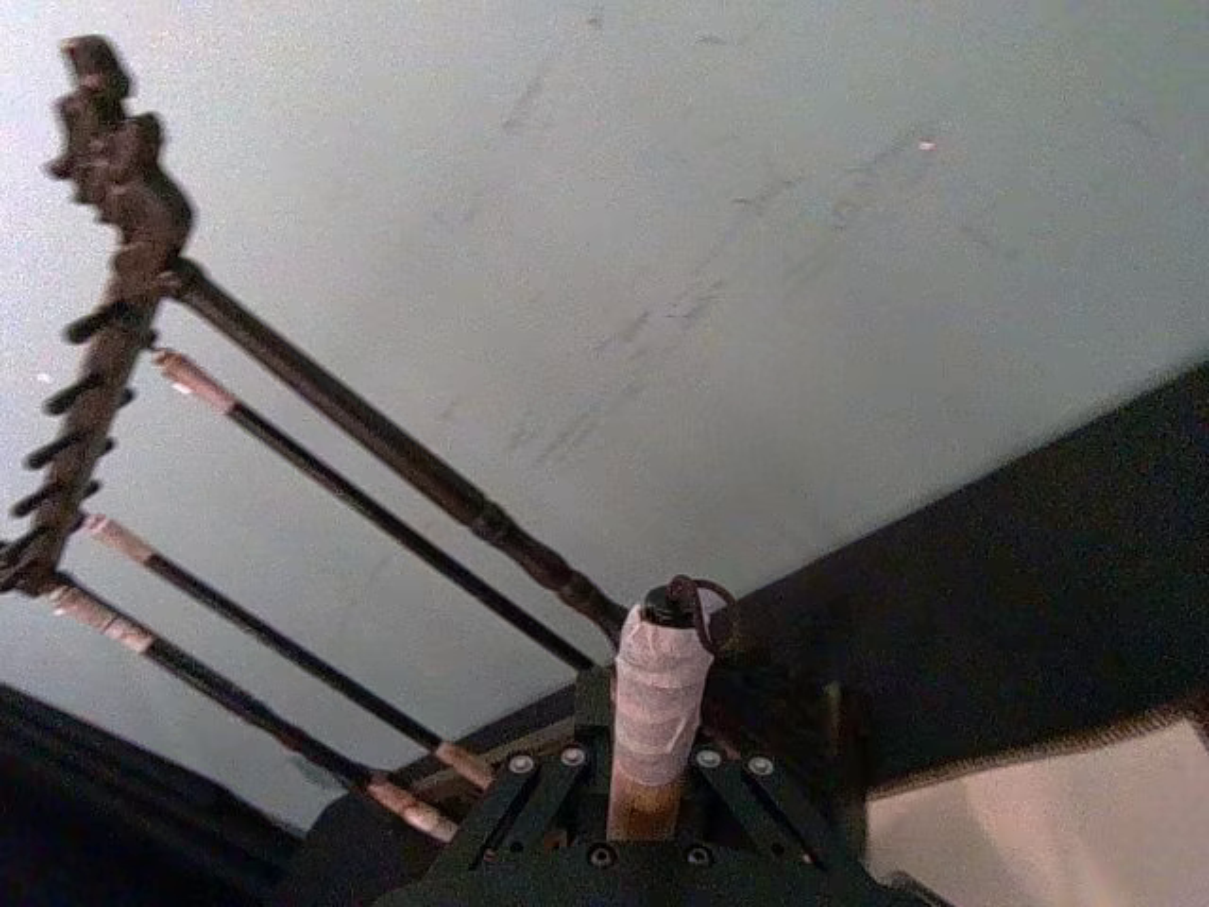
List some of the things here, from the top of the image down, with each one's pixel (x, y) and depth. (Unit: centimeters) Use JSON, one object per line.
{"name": "dark wooden rack", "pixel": [110, 155], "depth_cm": 19.8}
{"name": "black stick", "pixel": [337, 401], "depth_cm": 23.5}
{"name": "black stick", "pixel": [72, 599], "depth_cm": 35.8}

